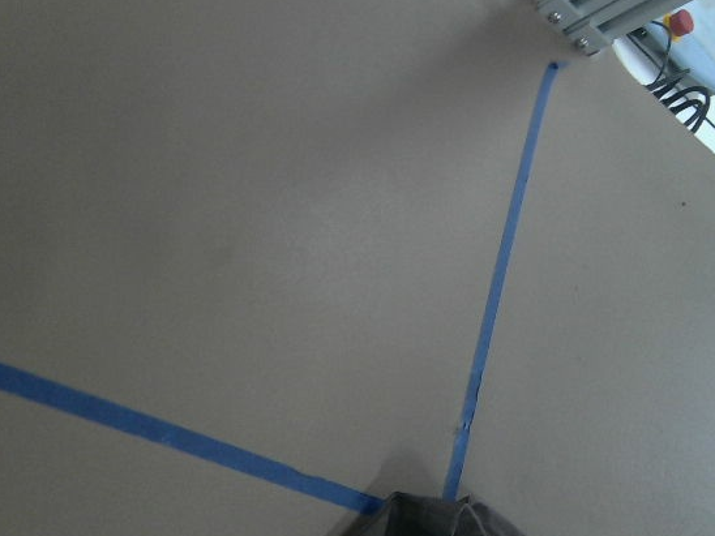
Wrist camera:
- what is distance of the spot at pixel (180, 252) to the camera
I need it in cm.
- 28.6 cm.
- What's the distance from my viewpoint to the spot at pixel (119, 60)? I need it in cm.
- 28.4 cm.
- Report the depth value at the spot at pixel (90, 227). I need it in cm.
- 26.7 cm.
- Is the distance from the camera to the spot at pixel (377, 360) greater than the distance to the spot at pixel (527, 214)? Reply YES or NO.
- NO.
- Guess how far the spot at pixel (488, 282) is from the lens. I need it in cm.
- 39.5 cm.
- i need the depth for the spot at pixel (514, 308)
I need it in cm.
- 40.4 cm.
- How far is it from the spot at pixel (377, 360) over to the spot at pixel (90, 227)? I need it in cm.
- 16.4 cm.
